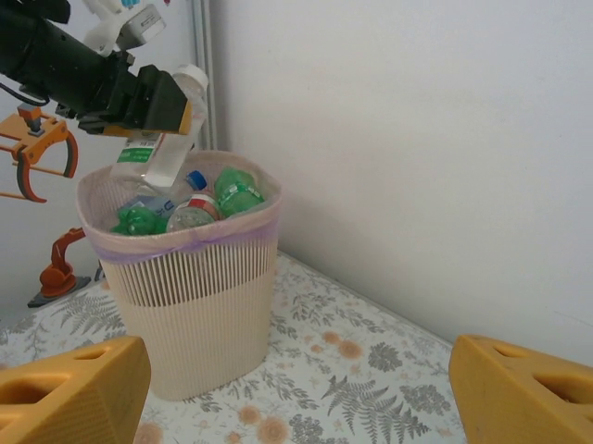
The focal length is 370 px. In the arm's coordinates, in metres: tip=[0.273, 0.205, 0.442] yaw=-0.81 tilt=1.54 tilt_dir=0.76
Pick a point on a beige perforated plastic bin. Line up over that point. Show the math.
Beige perforated plastic bin: at (192, 289)
Where the gripper would land: below the picture
Gap right in the picture ≈ -0.116 m
Gap up in the picture ≈ 0.277 m
Picture right, in the arm's axes = (cos(yaw), sin(yaw)) = (cos(-0.81), sin(-0.81)) = (0.689, -0.724)
Picture up, in the arm's axes = (-sin(yaw), cos(yaw)) = (0.724, 0.689)
Move = gap right · picture right + gap up · picture up = -0.116 · (0.689, -0.724) + 0.277 · (0.724, 0.689) = (0.121, 0.275) m
Target = tip + move = (0.273, 0.205) + (0.121, 0.275) = (0.394, 0.480) m
Length of the move = √(0.121² + 0.275²) = 0.300 m
Lined up already (within 0.02 m)? 0.300 ≥ 0.02, so no
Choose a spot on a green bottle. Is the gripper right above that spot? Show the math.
Green bottle: at (237, 194)
Where the gripper would land: below the picture
Gap right in the picture ≈ -0.074 m
Gap up in the picture ≈ 0.376 m
Picture right, in the arm's axes = (cos(yaw), sin(yaw)) = (cos(-0.81), sin(-0.81)) = (0.689, -0.724)
Picture up, in the arm's axes = (-sin(yaw), cos(yaw)) = (0.724, 0.689)
Move = gap right · picture right + gap up · picture up = -0.074 · (0.689, -0.724) + 0.376 · (0.724, 0.689) = (0.221, 0.313) m
Target = tip + move = (0.273, 0.205) + (0.221, 0.313) = (0.494, 0.518) m
Length of the move = √(0.221² + 0.313²) = 0.383 m
Lined up (within 0.02 m)? 0.383 ≥ 0.02, so no
